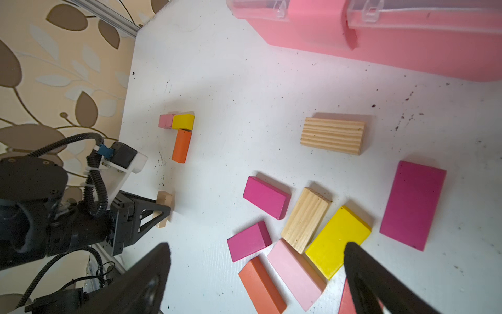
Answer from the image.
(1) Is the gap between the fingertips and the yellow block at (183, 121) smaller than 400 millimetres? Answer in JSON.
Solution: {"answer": true}
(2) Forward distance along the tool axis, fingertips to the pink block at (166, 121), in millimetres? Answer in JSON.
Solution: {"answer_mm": 320}
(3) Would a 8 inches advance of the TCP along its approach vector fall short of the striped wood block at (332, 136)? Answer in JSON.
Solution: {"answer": false}
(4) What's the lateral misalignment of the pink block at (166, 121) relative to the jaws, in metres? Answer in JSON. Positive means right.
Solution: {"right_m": -0.199}
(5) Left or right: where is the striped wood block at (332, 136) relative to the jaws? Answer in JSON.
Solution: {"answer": "right"}
